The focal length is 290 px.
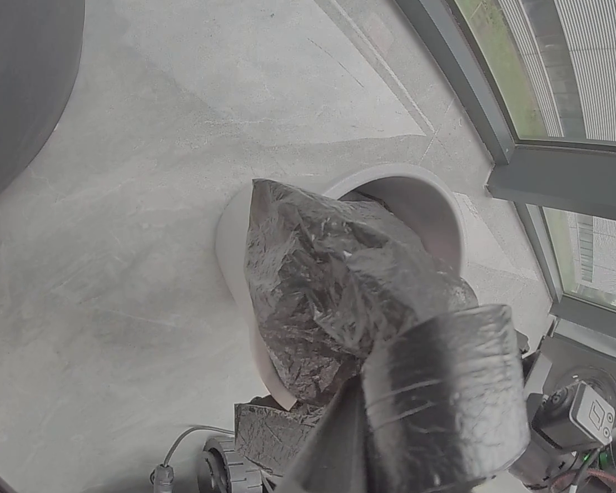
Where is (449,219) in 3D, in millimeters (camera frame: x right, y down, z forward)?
(129, -24, 243)

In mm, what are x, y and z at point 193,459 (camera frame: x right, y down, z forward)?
(-219, 377, 445)

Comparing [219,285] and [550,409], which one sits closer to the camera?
[550,409]

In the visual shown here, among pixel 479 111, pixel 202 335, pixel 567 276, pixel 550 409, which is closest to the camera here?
pixel 550 409

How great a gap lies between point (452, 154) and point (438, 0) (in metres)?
0.321

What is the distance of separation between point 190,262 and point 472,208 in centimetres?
64.5

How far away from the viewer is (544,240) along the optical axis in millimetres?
897

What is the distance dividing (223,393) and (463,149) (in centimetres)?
69.3

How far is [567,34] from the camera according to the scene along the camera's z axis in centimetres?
29.0

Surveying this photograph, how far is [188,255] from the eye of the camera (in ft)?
1.225

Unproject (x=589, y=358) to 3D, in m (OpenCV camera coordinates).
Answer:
(1.770, 0.773, 1.242)

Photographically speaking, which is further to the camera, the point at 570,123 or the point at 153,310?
the point at 570,123

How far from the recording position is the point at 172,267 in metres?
0.367

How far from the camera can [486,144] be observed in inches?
23.81

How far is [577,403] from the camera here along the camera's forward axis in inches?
4.17

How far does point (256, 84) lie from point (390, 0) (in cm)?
29.9

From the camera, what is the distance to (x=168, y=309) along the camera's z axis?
377mm

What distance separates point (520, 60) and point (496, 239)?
53.1 centimetres

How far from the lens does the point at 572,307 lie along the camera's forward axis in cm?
132.8

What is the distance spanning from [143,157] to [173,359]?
274 mm

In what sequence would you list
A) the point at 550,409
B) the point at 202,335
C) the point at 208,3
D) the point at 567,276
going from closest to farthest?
the point at 550,409
the point at 208,3
the point at 202,335
the point at 567,276

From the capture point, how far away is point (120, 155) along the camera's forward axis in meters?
0.302

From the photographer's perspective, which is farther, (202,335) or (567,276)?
(567,276)
